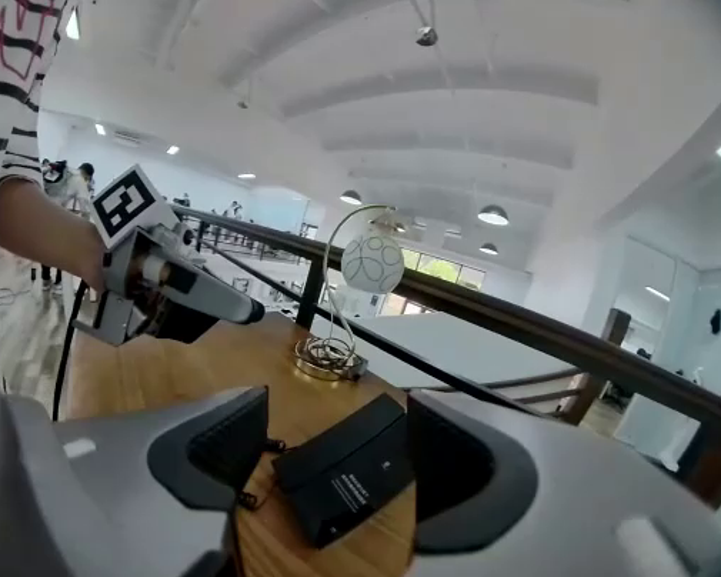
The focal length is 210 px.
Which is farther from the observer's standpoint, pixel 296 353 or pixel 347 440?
pixel 296 353

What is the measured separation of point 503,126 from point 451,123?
0.893 metres

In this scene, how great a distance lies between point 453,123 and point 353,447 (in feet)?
15.202

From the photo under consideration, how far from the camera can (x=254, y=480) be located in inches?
8.22

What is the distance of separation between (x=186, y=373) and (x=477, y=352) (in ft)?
7.009

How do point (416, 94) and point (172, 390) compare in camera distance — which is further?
point (416, 94)

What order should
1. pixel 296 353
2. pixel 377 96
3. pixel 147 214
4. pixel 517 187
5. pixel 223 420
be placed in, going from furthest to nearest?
pixel 517 187
pixel 377 96
pixel 296 353
pixel 147 214
pixel 223 420

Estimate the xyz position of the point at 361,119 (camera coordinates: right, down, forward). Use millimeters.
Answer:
(100, -3525, 3831)

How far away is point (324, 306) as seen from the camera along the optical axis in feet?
2.807

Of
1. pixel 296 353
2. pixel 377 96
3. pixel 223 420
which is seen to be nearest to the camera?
pixel 223 420

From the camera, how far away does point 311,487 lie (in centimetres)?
20.9

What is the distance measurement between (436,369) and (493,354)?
5.398 feet

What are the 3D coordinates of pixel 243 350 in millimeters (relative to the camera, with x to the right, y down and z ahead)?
(-301, 163, 499)

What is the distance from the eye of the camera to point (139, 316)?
137 mm

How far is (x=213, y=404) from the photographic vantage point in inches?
2.32

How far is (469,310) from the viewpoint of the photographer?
52.4cm

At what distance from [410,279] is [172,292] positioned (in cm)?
54.4

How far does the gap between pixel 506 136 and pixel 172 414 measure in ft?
15.553

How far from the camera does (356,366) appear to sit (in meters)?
0.542

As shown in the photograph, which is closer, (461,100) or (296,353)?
(296,353)

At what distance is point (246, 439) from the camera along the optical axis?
0.064 m

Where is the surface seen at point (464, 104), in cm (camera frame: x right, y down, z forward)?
(175.6, -294.3, 272.7)

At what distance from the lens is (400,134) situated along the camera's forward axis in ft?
12.948
